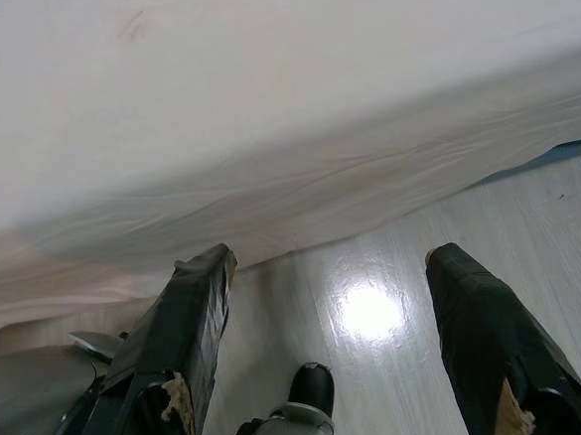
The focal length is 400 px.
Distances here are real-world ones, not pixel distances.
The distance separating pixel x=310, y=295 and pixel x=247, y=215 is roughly 34.7 centimeters.
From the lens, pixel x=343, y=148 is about 27.2 centimeters away.
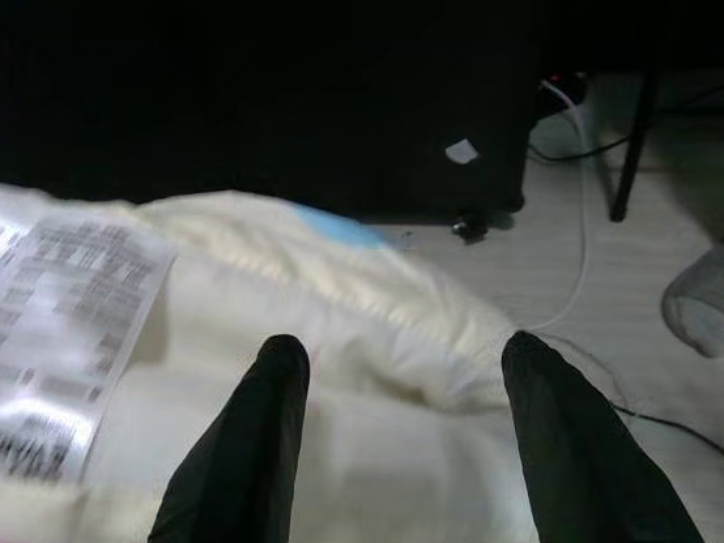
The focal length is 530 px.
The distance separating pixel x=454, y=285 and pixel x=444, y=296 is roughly 1.5 centimeters.
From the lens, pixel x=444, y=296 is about 25.2 centimeters away.
